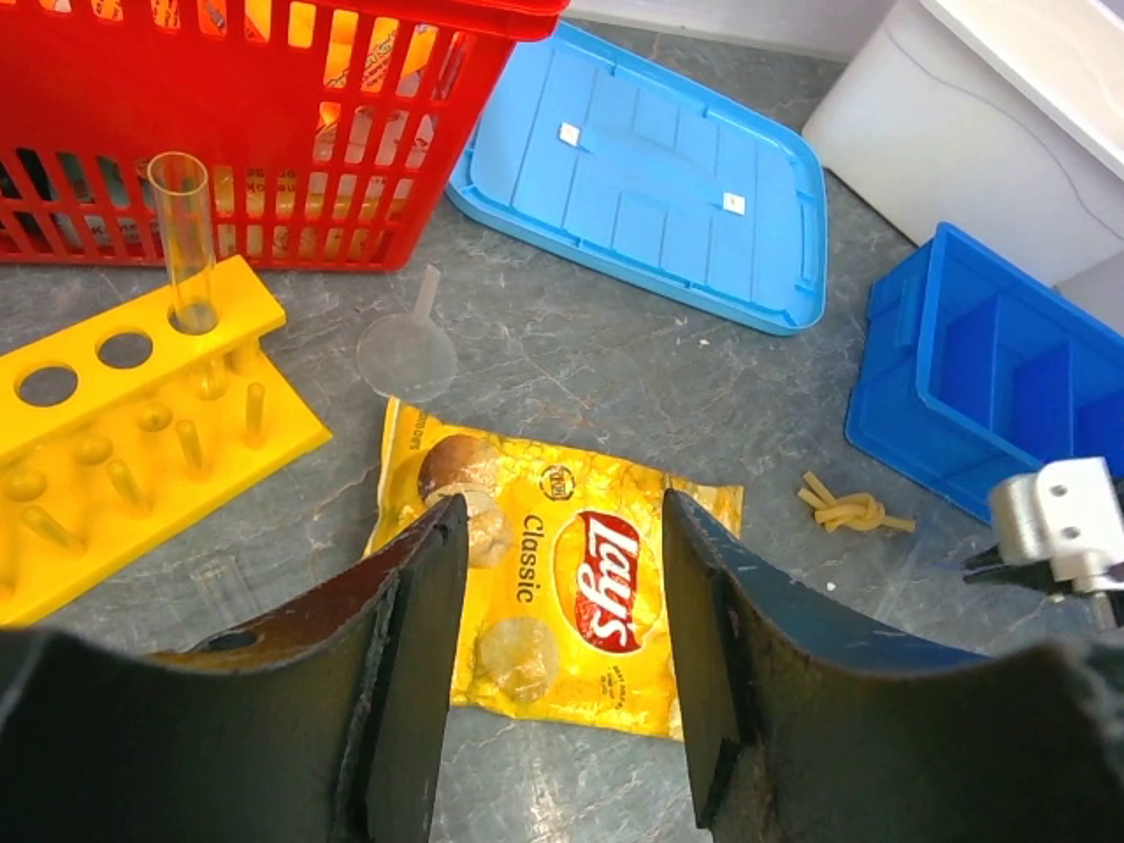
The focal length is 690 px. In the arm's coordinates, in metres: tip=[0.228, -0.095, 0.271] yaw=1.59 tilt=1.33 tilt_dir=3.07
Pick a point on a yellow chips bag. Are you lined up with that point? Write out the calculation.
Yellow chips bag: at (564, 622)
Spot straight below the gripper: (404, 659)
Gap right in the image ≈ 0.085 m
Gap up in the image ≈ 0.021 m
Image right, in the arm's axes = (cos(yaw), sin(yaw)) = (cos(1.59), sin(1.59)) = (-0.019, 1.000)
Image up, in the arm's axes = (-sin(yaw), cos(yaw)) = (-1.000, -0.019)
Move = gap right × image right + gap up × image up = 0.085 × (-0.019, 1.000) + 0.021 × (-1.000, -0.019) = (-0.023, 0.085) m
Target = tip + move = (0.228, -0.095) + (-0.023, 0.085) = (0.205, -0.010) m
Length of the move = √((-0.023)² + 0.085²) = 0.088 m
Lined up (within 0.02 m)? 0.088 ≥ 0.02, so no
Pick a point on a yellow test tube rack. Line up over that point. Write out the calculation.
Yellow test tube rack: at (153, 443)
Spot straight below the gripper: (404, 659)
Gap right in the image ≈ -0.142 m
Gap up in the image ≈ 0.101 m
Image right, in the arm's axes = (cos(yaw), sin(yaw)) = (cos(1.59), sin(1.59)) = (-0.019, 1.000)
Image up, in the arm's axes = (-sin(yaw), cos(yaw)) = (-1.000, -0.019)
Move = gap right × image right + gap up × image up = -0.142 × (-0.019, 1.000) + 0.101 × (-1.000, -0.019) = (-0.098, -0.144) m
Target = tip + move = (0.228, -0.095) + (-0.098, -0.144) = (0.130, -0.239) m
Length of the move = √((-0.098)² + (-0.144)²) = 0.174 m
Lined up to begin with (within 0.02 m)? 0.174 ≥ 0.02, so no
